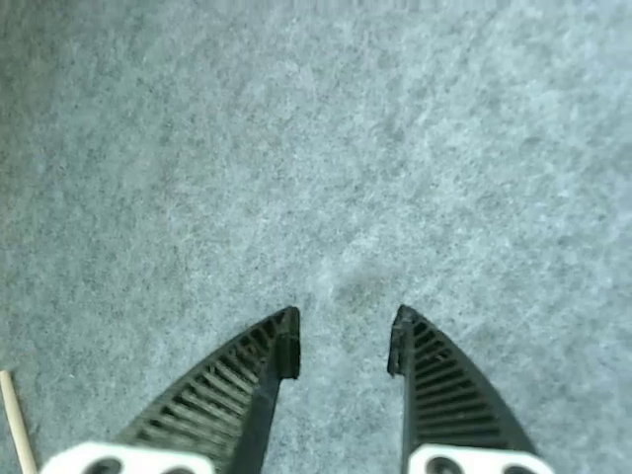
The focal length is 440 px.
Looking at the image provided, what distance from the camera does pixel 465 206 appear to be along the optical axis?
140 millimetres

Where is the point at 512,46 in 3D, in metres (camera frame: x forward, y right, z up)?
(0.139, 0.058, 0.059)

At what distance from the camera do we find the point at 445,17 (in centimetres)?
14.9

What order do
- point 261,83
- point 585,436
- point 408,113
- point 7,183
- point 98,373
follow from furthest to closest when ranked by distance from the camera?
1. point 7,183
2. point 98,373
3. point 261,83
4. point 408,113
5. point 585,436

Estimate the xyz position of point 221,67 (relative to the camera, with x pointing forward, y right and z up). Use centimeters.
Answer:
(19.1, -4.5, 7.2)

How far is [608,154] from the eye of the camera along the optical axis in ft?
0.409

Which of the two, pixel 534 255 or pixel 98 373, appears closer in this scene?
pixel 534 255

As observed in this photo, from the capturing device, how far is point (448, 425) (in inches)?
3.38

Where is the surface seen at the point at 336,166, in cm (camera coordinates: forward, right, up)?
(16.2, 0.3, 2.6)

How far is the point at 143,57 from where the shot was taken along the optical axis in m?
0.213

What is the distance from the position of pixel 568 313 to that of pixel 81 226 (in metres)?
0.213

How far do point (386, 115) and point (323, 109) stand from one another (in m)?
0.025

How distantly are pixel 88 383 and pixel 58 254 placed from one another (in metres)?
0.067

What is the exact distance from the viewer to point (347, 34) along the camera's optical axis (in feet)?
0.542

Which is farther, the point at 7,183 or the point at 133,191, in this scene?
the point at 7,183

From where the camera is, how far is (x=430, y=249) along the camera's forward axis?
14.4cm

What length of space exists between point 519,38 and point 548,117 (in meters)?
0.027

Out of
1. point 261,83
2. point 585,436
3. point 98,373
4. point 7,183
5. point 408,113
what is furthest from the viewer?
point 7,183

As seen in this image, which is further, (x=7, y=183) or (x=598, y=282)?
(x=7, y=183)

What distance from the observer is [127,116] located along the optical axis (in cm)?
21.4

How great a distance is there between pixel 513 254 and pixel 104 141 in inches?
7.61

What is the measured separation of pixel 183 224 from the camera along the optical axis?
191 millimetres

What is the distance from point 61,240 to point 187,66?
10.9cm
